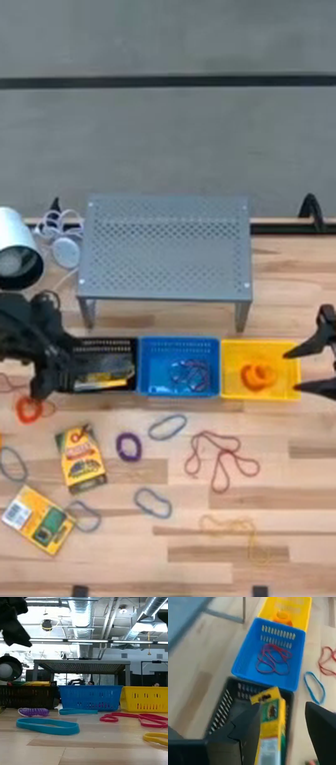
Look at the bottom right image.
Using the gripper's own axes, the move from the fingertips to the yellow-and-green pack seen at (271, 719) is 1.0 cm left, 7.4 cm down and 9.7 cm forward.
